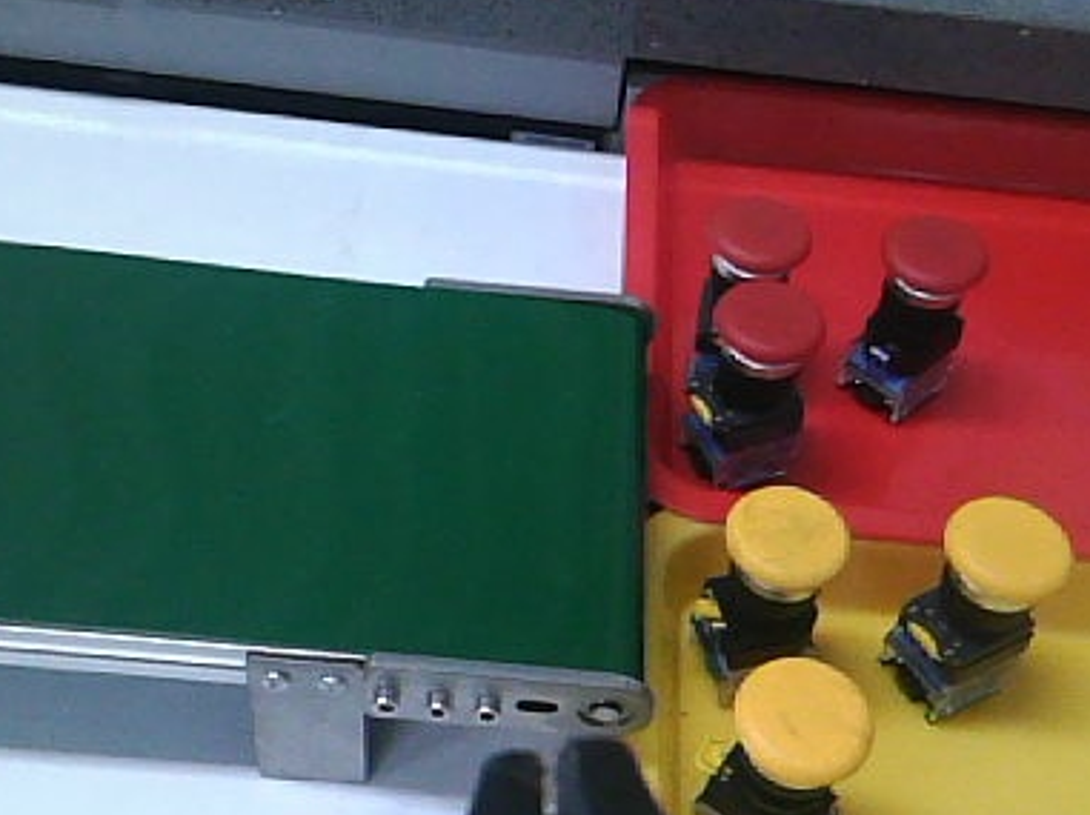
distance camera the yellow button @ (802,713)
38.2 centimetres.
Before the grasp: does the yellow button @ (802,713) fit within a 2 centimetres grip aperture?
No.
